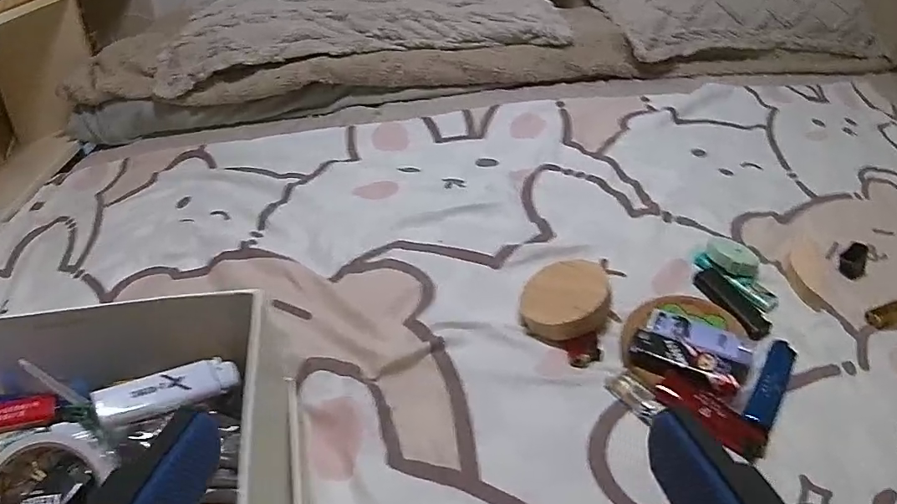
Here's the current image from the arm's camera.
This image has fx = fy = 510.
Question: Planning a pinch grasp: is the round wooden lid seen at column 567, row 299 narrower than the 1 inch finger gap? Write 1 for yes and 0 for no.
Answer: 0

